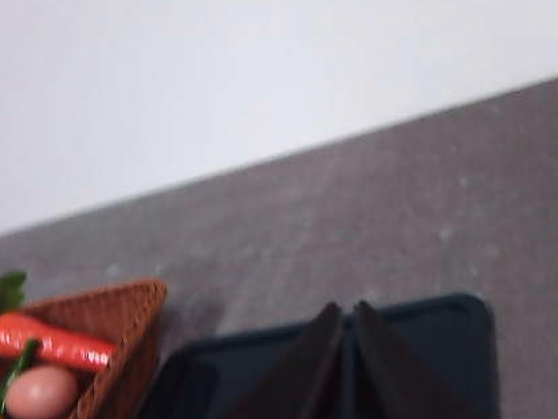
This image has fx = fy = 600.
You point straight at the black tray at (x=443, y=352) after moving three inches right and seven inches down.
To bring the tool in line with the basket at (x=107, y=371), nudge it left.
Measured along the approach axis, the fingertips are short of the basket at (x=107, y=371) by ten inches.
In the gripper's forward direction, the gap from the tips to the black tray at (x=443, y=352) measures nine inches.
